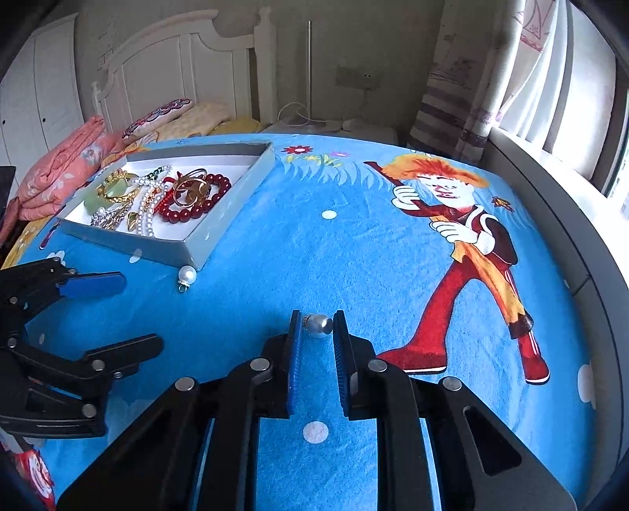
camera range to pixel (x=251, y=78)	83 centimeters
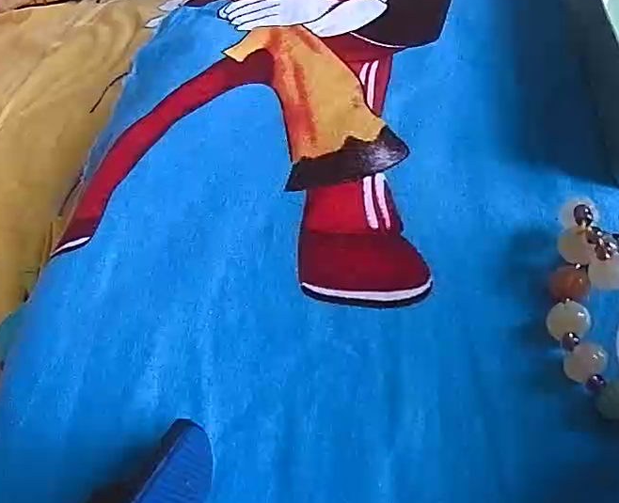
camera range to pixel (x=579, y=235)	12 centimeters
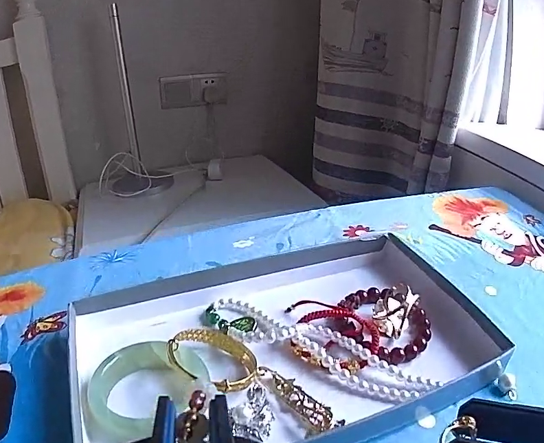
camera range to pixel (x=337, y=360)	28 centimeters
